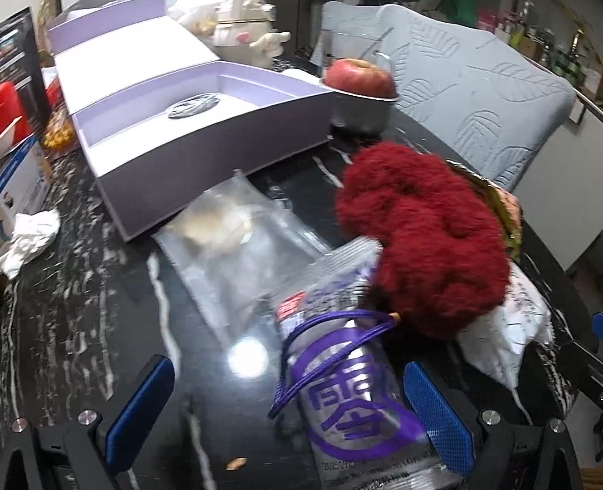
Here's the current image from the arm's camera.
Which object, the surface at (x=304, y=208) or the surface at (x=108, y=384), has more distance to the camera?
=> the surface at (x=304, y=208)
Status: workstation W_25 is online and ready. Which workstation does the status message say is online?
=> Workstation W_25
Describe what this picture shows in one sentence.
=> A gripper reaches over a cluttered dark table holding an open purple box, a silver and purple packet, a clear plastic bag, a fluffy dark red item and an apple in a bowl.
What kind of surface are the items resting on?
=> They are on a glossy black table with white marble-like veins.
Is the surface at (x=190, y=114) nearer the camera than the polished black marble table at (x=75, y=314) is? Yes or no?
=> no
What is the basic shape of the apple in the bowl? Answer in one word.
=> Round
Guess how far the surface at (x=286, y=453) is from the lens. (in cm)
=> Somewhere near 10.2 cm.
